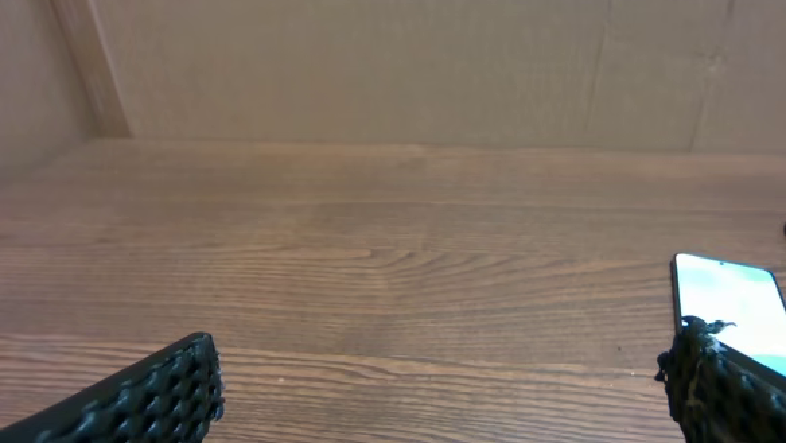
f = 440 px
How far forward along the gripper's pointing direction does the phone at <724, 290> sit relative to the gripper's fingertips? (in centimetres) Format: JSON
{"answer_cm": 20.8}

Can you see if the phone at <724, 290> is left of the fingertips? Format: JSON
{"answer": false}

